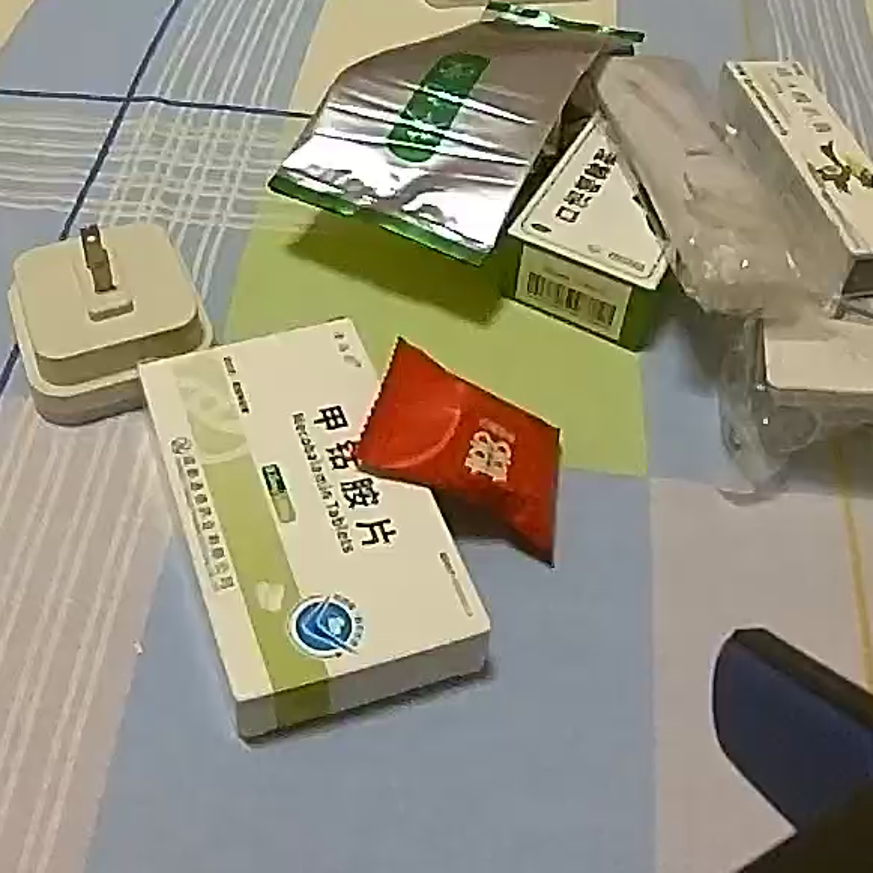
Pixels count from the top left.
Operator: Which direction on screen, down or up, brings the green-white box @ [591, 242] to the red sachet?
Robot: Down
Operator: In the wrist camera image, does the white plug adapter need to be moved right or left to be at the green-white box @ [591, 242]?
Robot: Right
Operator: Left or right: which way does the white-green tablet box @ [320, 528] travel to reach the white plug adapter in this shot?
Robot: Left
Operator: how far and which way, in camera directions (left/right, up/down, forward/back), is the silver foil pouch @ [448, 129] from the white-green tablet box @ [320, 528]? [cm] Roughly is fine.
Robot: Right by 4cm, up by 13cm, forward by 9cm
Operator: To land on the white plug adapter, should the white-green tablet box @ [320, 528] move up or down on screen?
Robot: Up
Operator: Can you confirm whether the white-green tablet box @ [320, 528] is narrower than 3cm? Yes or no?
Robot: No
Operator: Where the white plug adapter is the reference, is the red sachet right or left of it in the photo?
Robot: Right
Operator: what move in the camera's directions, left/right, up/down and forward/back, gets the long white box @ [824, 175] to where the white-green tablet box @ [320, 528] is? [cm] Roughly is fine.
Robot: Left by 20cm, down by 12cm, back by 11cm
